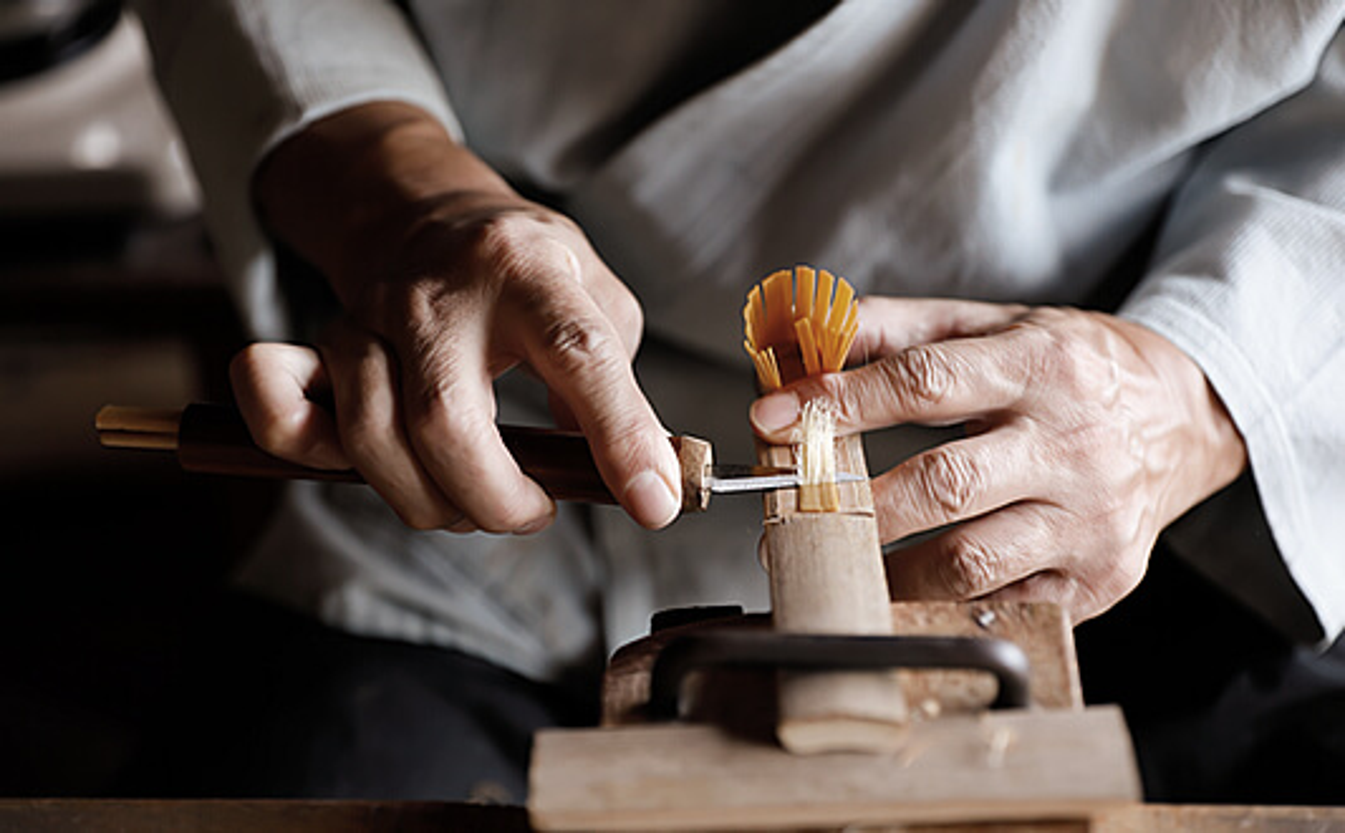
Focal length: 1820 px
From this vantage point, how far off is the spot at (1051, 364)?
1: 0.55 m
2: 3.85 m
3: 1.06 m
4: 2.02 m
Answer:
1
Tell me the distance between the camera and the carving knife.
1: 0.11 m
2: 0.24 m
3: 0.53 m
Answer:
3
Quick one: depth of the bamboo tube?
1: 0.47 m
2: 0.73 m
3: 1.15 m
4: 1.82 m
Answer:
1
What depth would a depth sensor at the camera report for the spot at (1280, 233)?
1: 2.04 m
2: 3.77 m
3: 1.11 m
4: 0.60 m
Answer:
4
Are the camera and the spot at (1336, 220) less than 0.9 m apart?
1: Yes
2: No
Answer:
1
